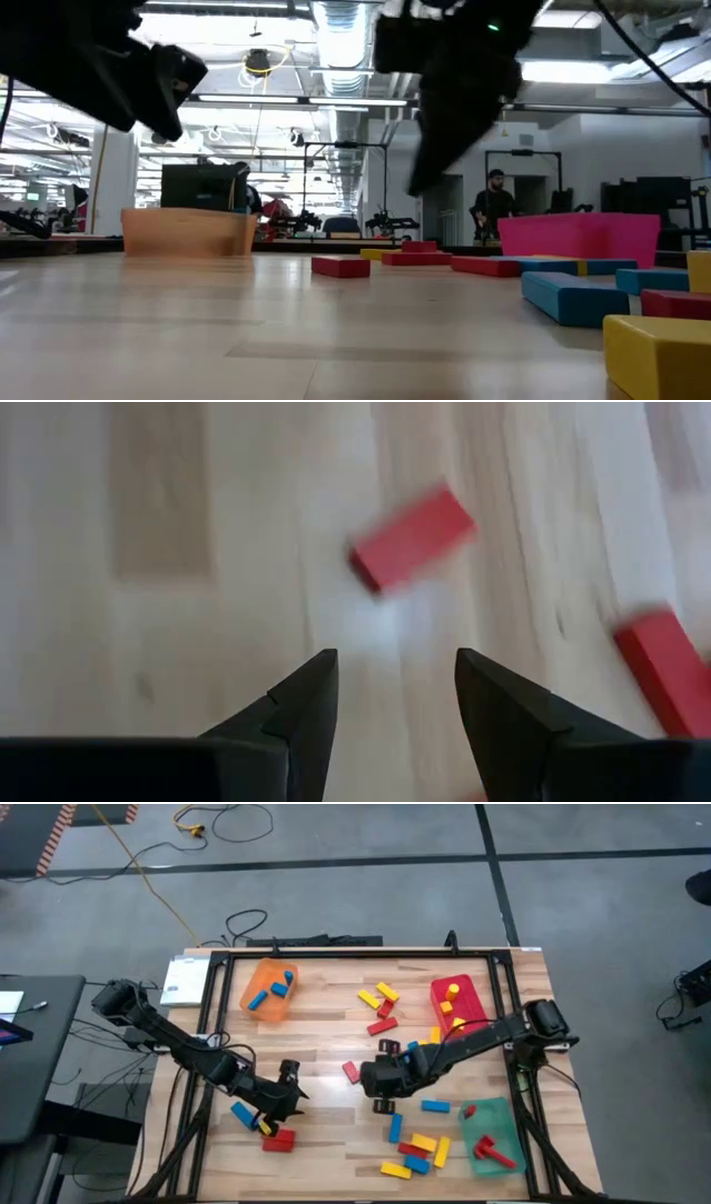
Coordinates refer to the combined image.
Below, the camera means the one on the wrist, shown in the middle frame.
### Check whether the end effector's approach axis comes within 2 in of the red block at (411, 539). Reply YES or NO.
YES

### find the forward offset of the red block at (411, 539) from the fingertips along the tool axis
Answer in inches.
about 3.3 in

